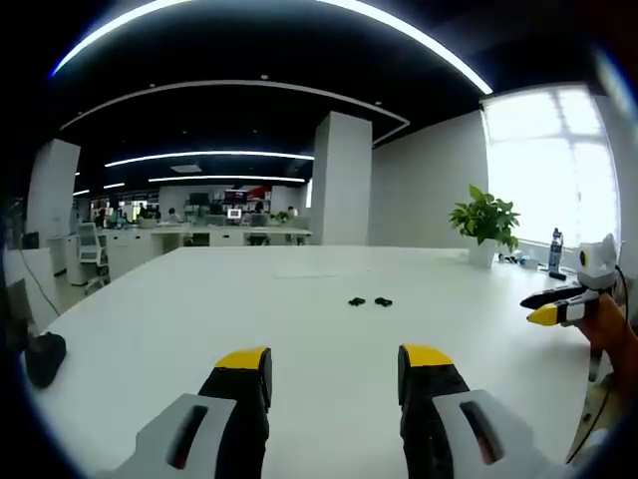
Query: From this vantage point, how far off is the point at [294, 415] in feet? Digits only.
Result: 0.4
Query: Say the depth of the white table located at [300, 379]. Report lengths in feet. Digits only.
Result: 0.6
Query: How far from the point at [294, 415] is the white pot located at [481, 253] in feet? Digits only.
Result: 3.1
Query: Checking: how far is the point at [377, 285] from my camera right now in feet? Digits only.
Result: 1.6
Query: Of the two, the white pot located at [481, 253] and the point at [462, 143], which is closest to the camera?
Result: white pot located at [481, 253]
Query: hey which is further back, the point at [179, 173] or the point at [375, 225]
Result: point at [179, 173]
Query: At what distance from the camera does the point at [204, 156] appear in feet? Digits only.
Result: 13.1
